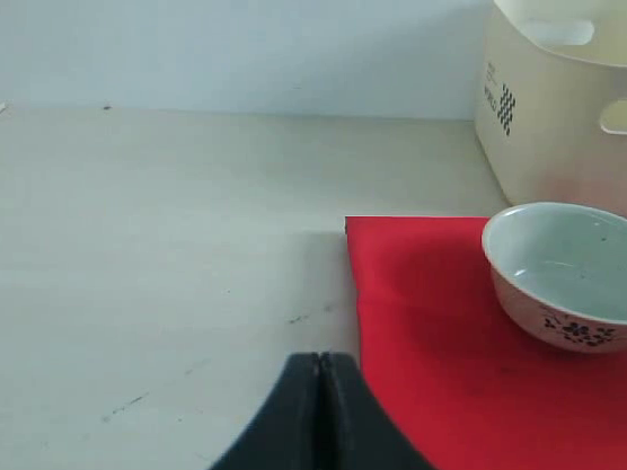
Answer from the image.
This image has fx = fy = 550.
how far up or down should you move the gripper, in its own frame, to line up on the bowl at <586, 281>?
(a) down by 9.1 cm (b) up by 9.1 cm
(a) down by 9.1 cm
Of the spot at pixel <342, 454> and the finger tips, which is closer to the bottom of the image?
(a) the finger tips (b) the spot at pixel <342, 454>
(b) the spot at pixel <342, 454>
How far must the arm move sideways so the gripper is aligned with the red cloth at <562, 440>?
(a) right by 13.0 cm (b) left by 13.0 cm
(a) right by 13.0 cm
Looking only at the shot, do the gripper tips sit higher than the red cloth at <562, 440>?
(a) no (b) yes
(b) yes
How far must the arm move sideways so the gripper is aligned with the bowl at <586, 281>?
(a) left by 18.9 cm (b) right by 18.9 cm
(b) right by 18.9 cm
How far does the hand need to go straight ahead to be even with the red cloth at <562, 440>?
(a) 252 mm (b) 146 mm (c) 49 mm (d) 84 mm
(b) 146 mm
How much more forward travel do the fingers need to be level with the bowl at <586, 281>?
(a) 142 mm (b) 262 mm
(b) 262 mm
